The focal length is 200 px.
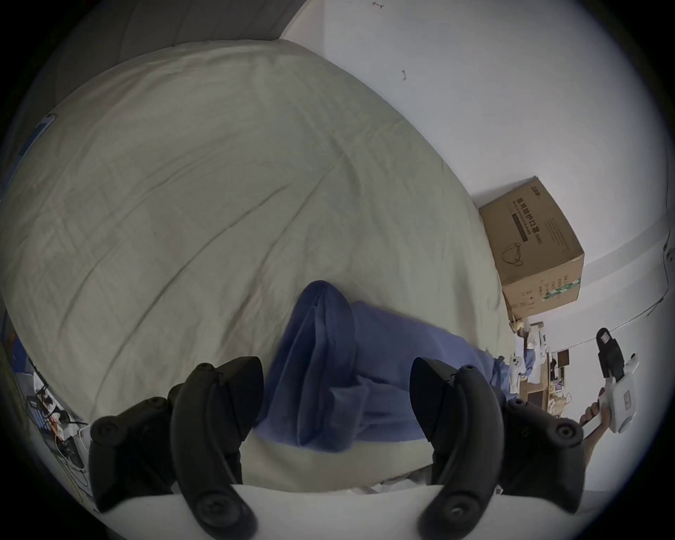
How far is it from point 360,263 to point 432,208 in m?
0.314

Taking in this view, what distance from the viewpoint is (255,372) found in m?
0.095

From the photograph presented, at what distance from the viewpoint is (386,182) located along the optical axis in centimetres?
31.4

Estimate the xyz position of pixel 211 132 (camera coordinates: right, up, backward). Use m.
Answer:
(-0.134, 0.147, -0.149)

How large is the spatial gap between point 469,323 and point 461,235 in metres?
0.279

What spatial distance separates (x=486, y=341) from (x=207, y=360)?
1.851ft

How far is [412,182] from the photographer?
399 mm

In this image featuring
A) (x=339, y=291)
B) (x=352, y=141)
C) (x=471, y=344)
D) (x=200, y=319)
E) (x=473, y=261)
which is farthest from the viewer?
(x=473, y=261)

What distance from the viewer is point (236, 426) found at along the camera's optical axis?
0.209 ft

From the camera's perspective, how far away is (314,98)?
0.298m

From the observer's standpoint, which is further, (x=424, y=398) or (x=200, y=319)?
(x=200, y=319)

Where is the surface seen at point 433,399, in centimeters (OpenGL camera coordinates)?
(4.6, -6.2, -7.6)

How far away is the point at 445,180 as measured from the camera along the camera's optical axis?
653 millimetres

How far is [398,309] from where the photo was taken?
223 millimetres

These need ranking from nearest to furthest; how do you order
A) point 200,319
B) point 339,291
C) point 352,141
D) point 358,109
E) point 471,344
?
point 200,319
point 339,291
point 352,141
point 471,344
point 358,109

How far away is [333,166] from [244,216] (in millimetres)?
150

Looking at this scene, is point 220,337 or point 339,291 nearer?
point 220,337

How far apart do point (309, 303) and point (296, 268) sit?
31 mm

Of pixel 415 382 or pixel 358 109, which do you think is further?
pixel 358 109

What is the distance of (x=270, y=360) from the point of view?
12.4cm

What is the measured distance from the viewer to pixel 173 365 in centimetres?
8.6

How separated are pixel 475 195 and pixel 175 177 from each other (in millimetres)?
1426

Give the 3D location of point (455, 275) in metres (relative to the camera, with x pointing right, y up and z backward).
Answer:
(0.243, -0.009, -0.370)
